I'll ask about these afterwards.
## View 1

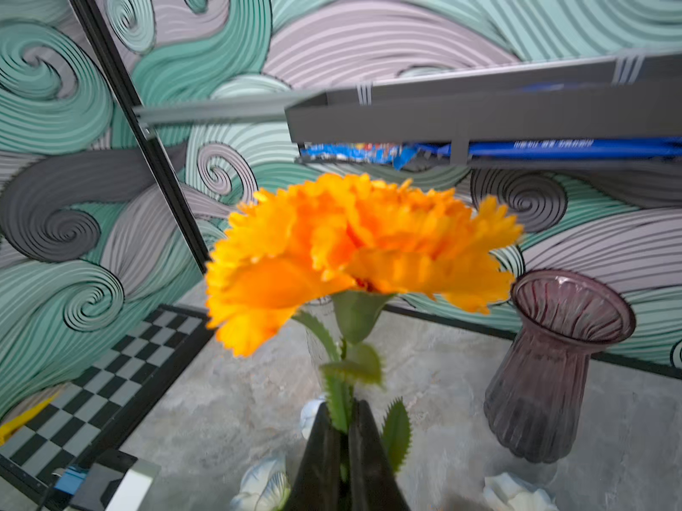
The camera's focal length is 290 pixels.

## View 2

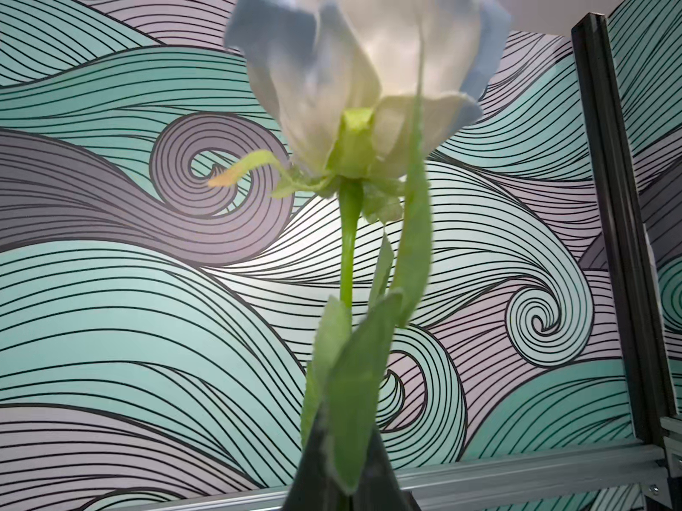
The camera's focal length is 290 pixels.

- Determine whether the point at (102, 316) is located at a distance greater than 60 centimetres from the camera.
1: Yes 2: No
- 2
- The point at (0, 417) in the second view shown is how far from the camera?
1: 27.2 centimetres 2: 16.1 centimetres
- 1
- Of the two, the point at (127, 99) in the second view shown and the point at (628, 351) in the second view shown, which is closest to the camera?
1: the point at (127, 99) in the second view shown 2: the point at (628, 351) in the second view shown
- 1
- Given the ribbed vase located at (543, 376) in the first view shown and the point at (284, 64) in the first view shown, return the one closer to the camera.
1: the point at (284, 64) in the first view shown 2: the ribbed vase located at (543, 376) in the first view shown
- 2
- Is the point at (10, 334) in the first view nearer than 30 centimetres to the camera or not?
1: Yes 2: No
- 2
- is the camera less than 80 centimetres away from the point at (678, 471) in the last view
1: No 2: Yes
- 2
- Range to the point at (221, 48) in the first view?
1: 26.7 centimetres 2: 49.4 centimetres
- 2
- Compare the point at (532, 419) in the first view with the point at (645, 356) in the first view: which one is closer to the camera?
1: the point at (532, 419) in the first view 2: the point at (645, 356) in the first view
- 1
